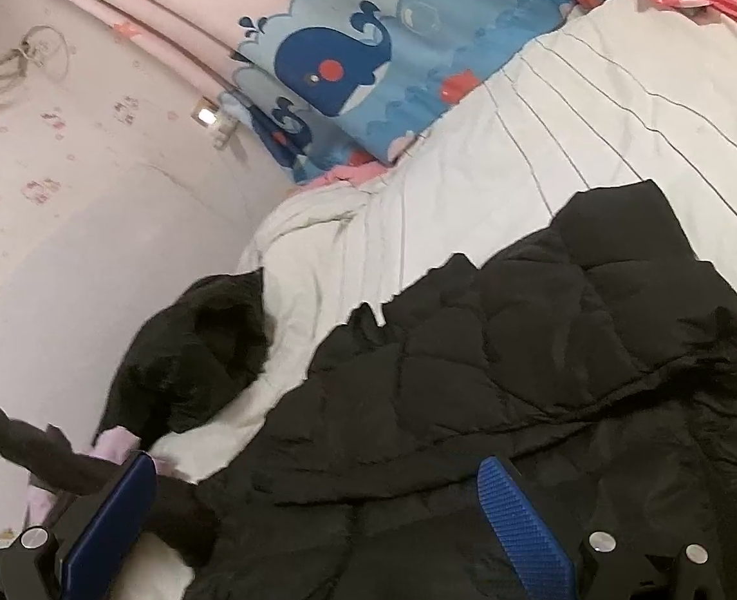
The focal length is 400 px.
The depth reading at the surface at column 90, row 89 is 1.07 metres.
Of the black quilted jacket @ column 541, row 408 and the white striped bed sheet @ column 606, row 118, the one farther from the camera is the white striped bed sheet.
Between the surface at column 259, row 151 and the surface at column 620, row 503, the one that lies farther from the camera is the surface at column 259, row 151.
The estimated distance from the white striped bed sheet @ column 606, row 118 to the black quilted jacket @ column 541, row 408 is 0.44 metres.
